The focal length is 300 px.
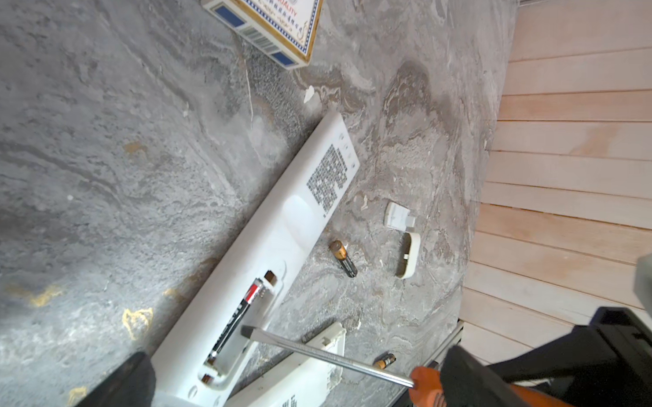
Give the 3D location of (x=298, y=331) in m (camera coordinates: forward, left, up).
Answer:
(0.233, 0.023, -0.094)

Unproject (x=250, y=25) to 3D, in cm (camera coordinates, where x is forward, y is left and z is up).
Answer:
(13.5, 3.6, 7.9)

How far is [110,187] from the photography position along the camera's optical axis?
0.369ft

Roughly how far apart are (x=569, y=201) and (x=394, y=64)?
0.604 metres

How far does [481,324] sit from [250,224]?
2.549 feet

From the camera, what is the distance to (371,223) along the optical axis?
29.8cm

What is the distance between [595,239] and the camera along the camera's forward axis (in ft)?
2.149

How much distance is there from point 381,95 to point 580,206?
0.620 m

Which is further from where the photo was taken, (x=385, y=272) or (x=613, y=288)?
(x=613, y=288)

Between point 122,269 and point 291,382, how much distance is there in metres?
0.140

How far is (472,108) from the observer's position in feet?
1.691

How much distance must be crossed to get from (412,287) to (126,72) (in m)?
0.406

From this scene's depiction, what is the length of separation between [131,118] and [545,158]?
2.642ft

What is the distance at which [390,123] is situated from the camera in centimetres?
29.5

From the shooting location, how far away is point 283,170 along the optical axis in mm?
189

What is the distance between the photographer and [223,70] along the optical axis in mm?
143

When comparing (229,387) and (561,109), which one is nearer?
(229,387)

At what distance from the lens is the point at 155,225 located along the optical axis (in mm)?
129

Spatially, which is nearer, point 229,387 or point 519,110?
point 229,387

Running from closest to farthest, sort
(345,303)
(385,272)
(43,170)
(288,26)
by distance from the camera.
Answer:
(43,170)
(288,26)
(345,303)
(385,272)

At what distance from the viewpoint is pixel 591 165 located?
2.159 ft

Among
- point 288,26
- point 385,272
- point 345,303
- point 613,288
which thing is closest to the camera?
point 288,26

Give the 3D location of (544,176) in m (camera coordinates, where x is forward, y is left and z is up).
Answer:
(0.699, -0.470, 0.055)
